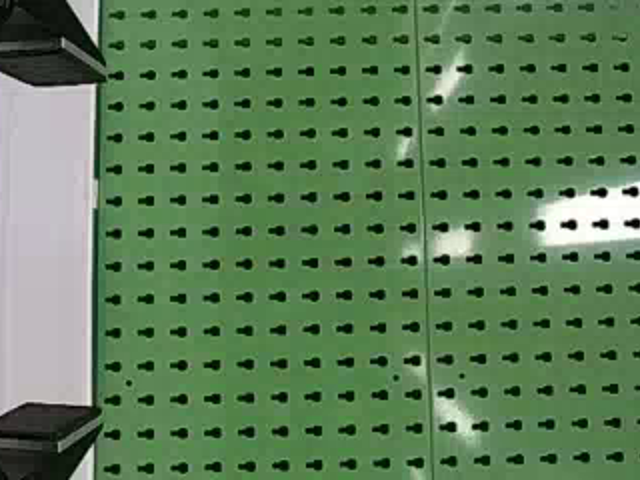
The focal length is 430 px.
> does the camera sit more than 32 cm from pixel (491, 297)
yes
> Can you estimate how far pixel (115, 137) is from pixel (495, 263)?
63.6 cm
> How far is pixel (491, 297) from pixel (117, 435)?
61.8 cm
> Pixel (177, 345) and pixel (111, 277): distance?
14.9 cm
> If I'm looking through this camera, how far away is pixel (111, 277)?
66.9 cm
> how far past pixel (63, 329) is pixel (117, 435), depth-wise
8.7 cm
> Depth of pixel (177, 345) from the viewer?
66.3 cm
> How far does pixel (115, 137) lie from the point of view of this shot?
68.9 cm
